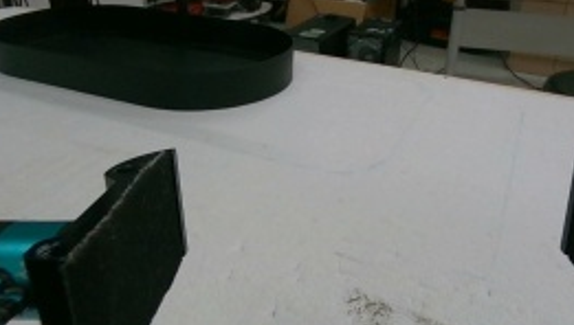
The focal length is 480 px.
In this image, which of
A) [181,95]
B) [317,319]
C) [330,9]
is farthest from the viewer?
[330,9]

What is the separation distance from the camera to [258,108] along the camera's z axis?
35.5cm

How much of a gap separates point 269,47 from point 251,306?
1.032 feet

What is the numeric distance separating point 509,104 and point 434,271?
0.218m

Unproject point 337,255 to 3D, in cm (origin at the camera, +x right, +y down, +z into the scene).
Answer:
(2.3, 4.1, 21.1)

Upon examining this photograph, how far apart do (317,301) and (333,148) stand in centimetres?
13.1

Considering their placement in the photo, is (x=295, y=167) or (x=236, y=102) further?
(x=236, y=102)

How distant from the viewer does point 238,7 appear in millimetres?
3133

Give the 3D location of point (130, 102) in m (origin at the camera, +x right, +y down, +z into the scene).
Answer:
(-0.115, -0.045, 0.365)

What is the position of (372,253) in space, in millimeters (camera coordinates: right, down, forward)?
(39, 41, 212)

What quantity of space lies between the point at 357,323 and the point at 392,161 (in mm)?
130

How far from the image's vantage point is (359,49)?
70.29 inches

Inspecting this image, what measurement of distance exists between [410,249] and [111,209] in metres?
0.165

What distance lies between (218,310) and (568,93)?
41.80 inches

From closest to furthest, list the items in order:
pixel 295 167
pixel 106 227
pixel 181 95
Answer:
pixel 106 227
pixel 295 167
pixel 181 95

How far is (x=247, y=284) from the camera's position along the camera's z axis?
0.197 m

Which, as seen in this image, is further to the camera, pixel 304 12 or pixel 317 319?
pixel 304 12

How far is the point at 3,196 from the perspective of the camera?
10.11 inches

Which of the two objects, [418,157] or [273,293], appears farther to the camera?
[418,157]

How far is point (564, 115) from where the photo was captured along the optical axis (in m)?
0.347

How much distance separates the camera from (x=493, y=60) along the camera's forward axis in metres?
2.659

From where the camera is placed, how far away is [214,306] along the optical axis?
7.37 inches

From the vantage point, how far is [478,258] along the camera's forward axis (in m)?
0.208
